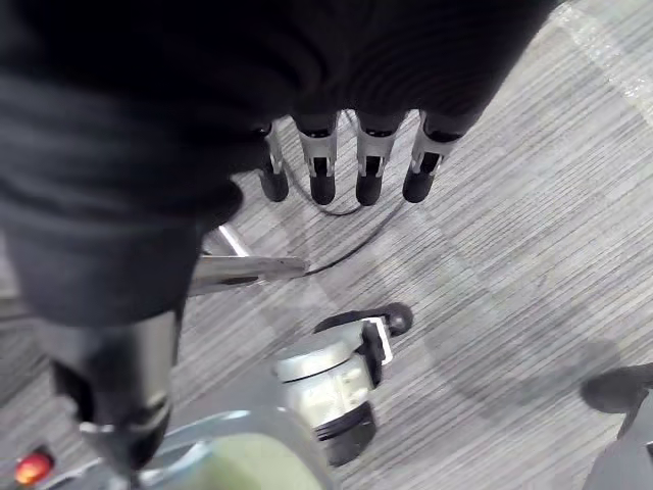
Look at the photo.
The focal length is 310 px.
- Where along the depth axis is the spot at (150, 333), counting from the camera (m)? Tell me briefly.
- Roughly 0.063 m.
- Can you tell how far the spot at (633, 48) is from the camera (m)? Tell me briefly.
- It's 0.528 m away.
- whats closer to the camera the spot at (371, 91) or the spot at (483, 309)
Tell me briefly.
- The spot at (371, 91) is nearer the lens.
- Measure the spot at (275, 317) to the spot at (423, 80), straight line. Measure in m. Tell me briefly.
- Close to 0.592 m.
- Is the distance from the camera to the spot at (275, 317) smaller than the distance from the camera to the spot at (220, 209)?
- No.
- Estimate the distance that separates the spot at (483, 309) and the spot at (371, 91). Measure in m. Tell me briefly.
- 0.581 m
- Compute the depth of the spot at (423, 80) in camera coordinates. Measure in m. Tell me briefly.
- It's about 0.069 m away.
